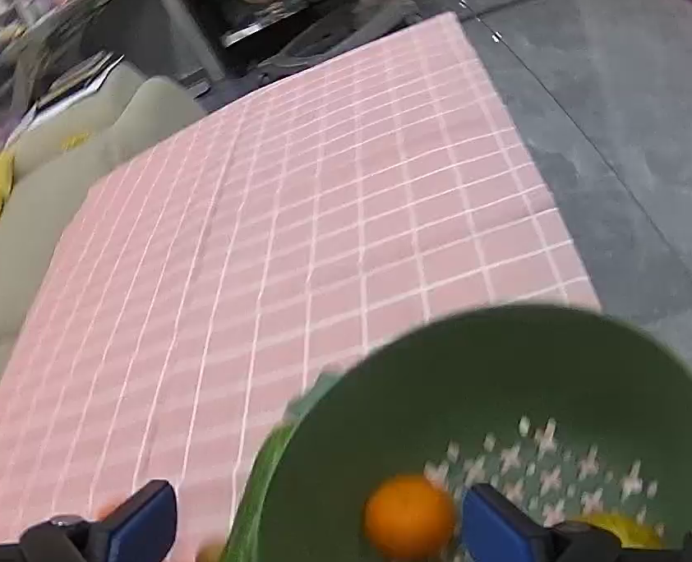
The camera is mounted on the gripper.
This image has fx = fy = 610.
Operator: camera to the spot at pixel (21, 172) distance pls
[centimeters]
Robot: 144.8 cm
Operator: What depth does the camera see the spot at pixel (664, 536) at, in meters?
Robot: 0.231 m
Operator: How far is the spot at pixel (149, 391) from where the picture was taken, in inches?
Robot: 19.4 in
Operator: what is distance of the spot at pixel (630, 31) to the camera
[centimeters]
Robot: 147.3 cm
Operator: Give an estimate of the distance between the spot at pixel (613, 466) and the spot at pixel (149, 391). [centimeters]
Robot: 37.1 cm
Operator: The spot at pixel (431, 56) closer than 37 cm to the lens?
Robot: No
